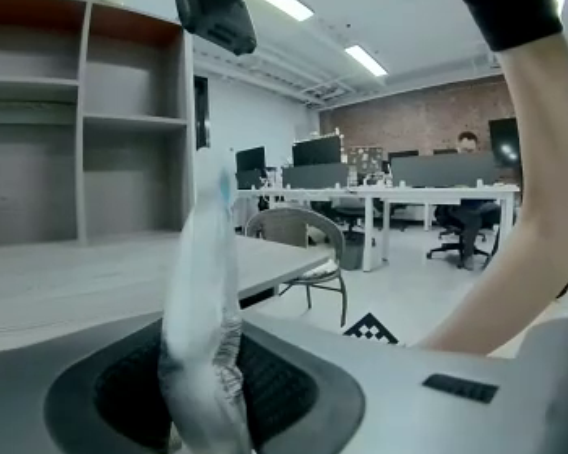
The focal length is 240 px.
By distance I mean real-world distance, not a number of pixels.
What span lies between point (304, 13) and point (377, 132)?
11.669 ft

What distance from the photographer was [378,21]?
2.779m

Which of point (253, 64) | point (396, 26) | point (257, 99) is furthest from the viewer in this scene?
point (257, 99)

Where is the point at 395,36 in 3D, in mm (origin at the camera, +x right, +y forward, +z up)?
(1901, 3131, 2777)

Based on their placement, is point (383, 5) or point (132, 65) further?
point (383, 5)

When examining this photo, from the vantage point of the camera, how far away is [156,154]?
1.872 feet

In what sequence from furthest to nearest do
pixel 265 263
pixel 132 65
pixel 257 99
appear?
pixel 257 99 → pixel 132 65 → pixel 265 263

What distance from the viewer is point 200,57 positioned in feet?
10.132

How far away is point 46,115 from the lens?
333 mm

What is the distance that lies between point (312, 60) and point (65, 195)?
14.458 feet

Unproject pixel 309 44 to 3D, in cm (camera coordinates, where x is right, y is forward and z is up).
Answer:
(53.7, 317.9, 270.3)

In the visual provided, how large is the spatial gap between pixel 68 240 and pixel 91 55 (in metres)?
0.478

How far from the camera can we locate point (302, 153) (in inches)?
111.16

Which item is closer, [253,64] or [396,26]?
[396,26]

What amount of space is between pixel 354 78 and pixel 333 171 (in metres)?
3.132

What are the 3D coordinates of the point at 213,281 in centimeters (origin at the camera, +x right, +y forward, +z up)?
(-2.4, 8.4, -2.0)

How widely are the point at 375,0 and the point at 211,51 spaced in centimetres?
242.7

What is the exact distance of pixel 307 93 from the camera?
4.857 meters

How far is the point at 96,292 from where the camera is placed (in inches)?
8.34

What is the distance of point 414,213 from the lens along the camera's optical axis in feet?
15.732

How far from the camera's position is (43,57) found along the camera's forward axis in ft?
0.964

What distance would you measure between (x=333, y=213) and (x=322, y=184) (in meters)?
1.058
